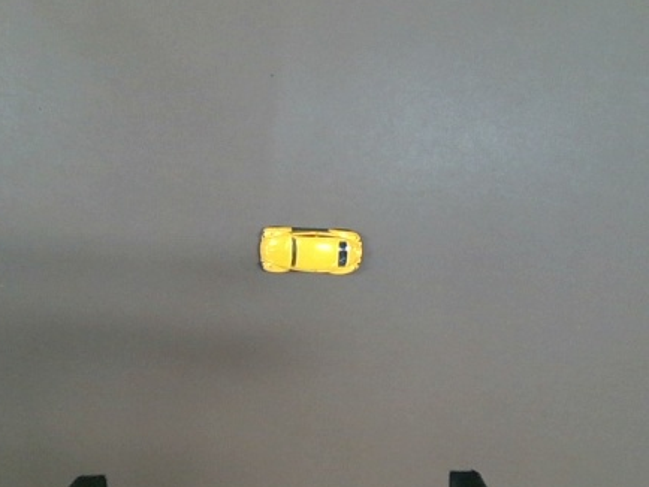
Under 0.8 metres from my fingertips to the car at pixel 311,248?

yes

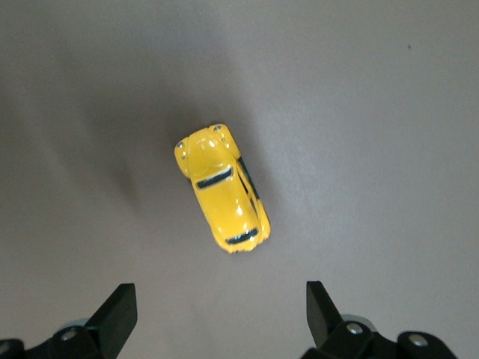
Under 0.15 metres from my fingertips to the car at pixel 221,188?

yes

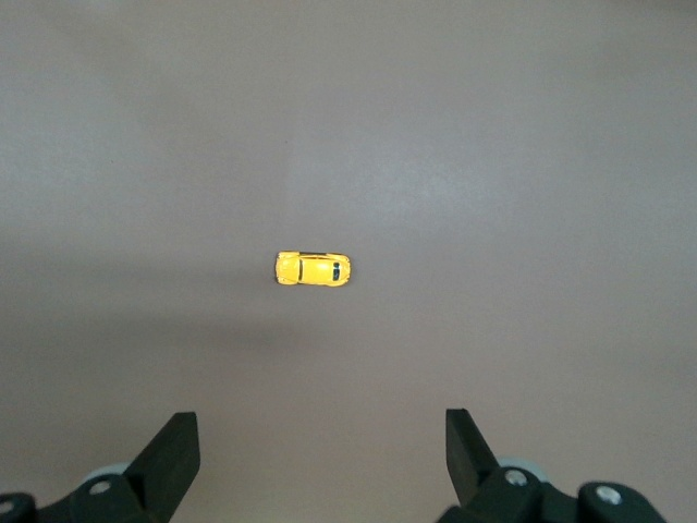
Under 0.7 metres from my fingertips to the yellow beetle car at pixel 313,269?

yes

